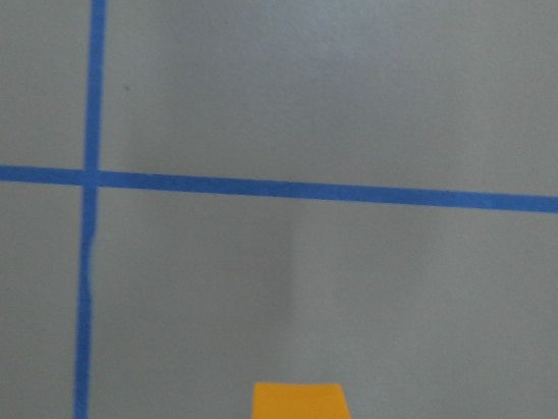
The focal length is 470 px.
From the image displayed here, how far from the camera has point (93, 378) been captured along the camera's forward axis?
11.48 inches

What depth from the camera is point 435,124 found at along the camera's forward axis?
0.294 meters

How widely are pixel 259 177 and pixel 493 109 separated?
149 mm

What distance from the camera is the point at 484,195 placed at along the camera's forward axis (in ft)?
0.965

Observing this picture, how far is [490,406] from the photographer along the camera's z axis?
29.3 centimetres

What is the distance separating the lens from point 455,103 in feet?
0.965

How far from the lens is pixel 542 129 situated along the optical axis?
11.59 inches

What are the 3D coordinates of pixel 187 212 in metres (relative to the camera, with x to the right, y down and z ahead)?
(-0.057, 0.002, 0.293)

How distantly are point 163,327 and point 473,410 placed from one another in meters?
0.200

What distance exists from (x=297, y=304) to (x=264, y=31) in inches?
6.71

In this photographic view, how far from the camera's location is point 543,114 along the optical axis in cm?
29.5

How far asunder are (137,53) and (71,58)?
0.042 m

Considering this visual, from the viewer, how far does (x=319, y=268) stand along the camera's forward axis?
293 mm

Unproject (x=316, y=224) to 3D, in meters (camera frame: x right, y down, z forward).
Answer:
(0.023, 0.010, 0.293)

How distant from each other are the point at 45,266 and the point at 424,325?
0.788 ft

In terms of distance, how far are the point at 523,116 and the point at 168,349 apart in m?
0.262

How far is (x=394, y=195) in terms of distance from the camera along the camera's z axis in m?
0.294

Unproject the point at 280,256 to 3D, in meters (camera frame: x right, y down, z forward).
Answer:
(0.001, 0.029, 0.293)
